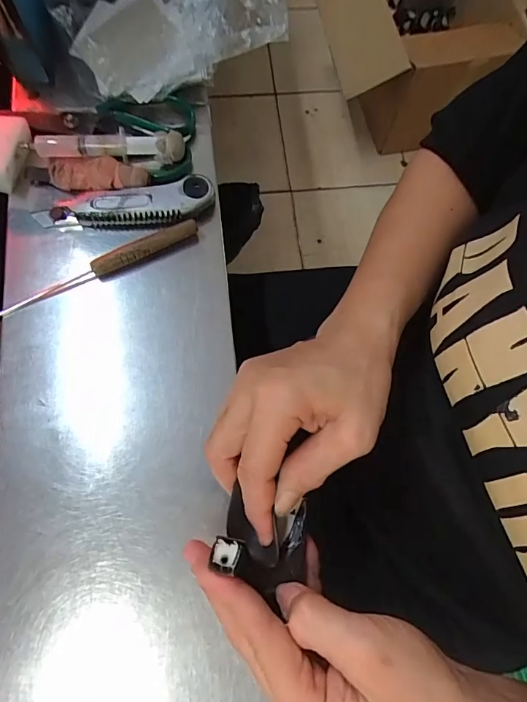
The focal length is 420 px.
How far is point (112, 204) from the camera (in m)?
0.383
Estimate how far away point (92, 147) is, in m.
0.392
